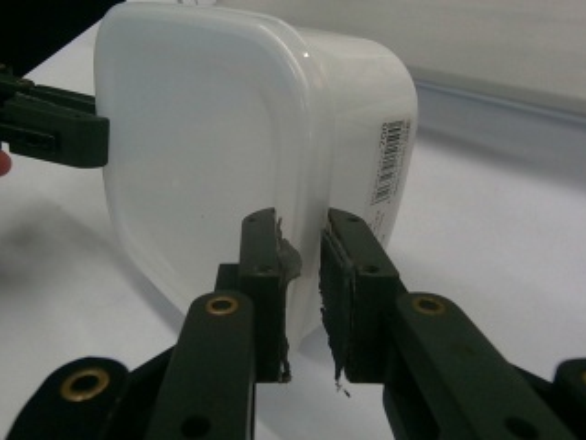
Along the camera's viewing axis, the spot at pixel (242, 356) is 56 mm out.
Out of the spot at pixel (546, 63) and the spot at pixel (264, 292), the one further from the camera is the spot at pixel (546, 63).
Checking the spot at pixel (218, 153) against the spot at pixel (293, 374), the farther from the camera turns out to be the spot at pixel (293, 374).
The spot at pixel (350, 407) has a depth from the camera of 165 mm.
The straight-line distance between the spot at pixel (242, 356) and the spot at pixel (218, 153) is 84 mm.
